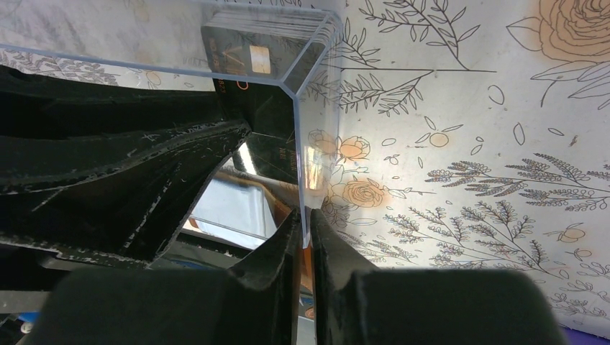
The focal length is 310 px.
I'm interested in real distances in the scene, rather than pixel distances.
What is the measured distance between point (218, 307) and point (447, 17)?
13.0cm

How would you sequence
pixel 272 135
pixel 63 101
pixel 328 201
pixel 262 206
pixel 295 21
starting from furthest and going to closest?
1. pixel 262 206
2. pixel 328 201
3. pixel 272 135
4. pixel 295 21
5. pixel 63 101

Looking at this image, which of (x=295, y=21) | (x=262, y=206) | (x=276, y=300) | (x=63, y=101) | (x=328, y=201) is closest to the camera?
(x=276, y=300)

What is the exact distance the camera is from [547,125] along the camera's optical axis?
13.6 centimetres

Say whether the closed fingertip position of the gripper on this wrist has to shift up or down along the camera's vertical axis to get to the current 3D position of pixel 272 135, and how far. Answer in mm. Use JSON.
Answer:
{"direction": "up", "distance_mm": 39}

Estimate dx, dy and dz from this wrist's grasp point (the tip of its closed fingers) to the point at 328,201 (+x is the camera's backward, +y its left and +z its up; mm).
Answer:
(-75, -15, 0)

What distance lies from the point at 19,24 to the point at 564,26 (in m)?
0.289

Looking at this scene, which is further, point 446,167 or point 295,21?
point 446,167

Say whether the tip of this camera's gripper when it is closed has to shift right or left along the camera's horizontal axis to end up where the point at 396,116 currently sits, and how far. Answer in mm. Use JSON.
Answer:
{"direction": "right", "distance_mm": 46}

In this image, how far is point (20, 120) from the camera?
101mm

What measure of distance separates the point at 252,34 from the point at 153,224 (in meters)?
0.092

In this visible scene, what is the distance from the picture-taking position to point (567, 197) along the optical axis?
6.27 inches

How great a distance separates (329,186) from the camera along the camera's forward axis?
8.24 inches

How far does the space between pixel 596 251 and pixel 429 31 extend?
166 millimetres

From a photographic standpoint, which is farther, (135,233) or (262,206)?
(262,206)

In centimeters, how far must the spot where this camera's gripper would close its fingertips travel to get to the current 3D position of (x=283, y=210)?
9.4

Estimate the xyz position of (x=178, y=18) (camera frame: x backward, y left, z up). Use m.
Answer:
(-0.156, 0.065, 0.080)

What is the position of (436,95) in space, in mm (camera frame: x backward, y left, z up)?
(-143, -59, 37)

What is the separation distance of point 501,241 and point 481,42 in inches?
5.29

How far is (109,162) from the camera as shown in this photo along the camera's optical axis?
0.098m

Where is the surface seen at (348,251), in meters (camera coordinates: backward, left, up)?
(-0.092, -0.012, -0.022)

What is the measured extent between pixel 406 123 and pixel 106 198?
5.42 inches

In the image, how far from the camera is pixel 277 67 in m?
0.123

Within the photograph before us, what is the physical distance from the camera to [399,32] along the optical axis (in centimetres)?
12.8

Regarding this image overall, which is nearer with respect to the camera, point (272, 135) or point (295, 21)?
point (295, 21)

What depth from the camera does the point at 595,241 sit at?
6.84 inches

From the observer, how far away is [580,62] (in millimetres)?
116
